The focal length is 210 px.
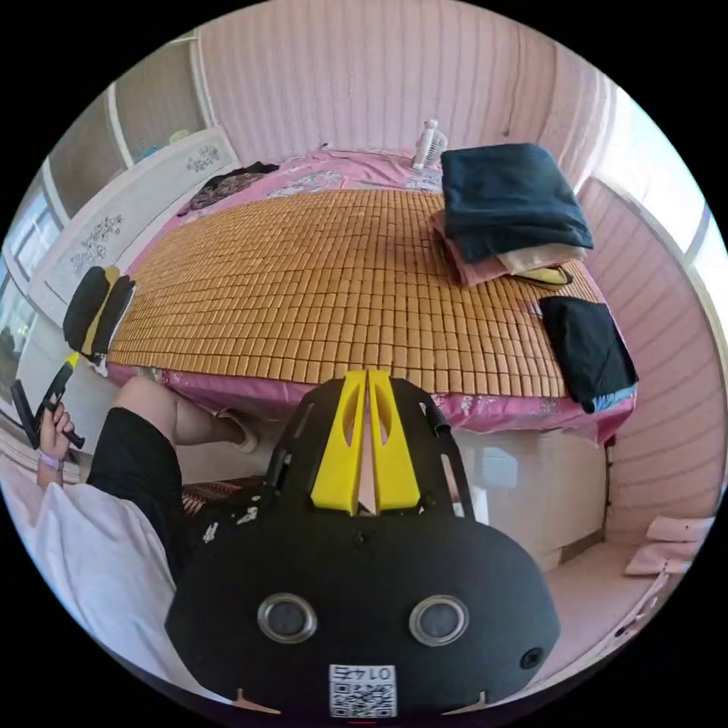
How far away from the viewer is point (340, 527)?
1.81 inches

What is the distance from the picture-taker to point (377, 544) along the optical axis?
0.04 metres

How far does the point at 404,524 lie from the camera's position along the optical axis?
4.6cm
